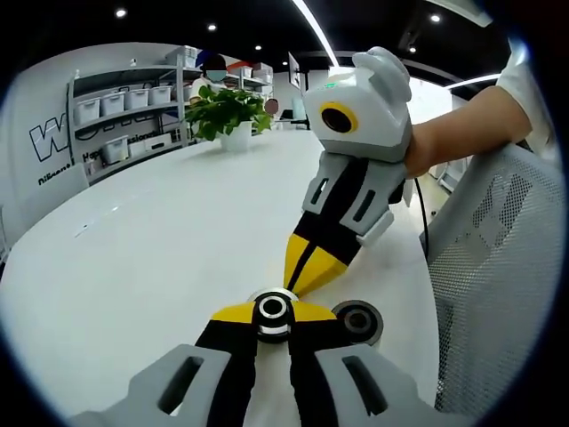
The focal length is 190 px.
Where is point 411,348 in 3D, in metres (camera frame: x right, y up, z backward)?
(0.102, -0.103, -0.093)

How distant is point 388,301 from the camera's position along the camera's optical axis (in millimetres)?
138

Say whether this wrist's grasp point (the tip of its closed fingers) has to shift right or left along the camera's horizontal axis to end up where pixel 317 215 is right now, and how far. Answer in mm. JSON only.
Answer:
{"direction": "right", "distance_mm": 26}

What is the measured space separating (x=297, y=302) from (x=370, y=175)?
10.5cm

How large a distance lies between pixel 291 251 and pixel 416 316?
132mm

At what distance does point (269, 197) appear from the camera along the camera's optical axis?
0.331 metres

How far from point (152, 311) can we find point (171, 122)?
9.945ft

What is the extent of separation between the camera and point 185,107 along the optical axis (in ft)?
6.754

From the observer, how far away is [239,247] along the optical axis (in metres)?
0.212

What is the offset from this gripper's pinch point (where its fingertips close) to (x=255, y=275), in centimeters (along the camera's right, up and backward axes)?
(-2.9, 0.2, -6.0)

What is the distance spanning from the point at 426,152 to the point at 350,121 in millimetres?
107

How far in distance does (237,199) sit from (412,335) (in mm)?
316

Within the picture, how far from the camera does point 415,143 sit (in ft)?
0.456

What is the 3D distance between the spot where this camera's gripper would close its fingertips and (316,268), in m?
0.034

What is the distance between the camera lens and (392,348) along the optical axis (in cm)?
9.8

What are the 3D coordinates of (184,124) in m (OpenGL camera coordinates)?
(-1.301, 1.232, -2.067)

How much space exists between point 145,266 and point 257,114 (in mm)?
676

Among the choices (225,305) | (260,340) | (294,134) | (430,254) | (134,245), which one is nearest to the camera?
(260,340)

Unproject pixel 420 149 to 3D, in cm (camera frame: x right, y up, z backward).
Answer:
(13.8, 6.6, -14.0)

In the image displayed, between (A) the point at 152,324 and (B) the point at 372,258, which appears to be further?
(B) the point at 372,258

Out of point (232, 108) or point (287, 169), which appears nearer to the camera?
point (287, 169)

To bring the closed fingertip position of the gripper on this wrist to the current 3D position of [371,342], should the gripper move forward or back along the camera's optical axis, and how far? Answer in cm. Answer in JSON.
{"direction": "back", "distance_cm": 2.1}

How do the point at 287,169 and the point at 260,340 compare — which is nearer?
the point at 260,340

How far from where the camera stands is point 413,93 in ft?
11.593

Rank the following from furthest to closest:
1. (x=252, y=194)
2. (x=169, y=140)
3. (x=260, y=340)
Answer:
(x=169, y=140)
(x=252, y=194)
(x=260, y=340)

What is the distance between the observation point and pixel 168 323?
0.393ft

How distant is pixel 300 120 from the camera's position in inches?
73.70
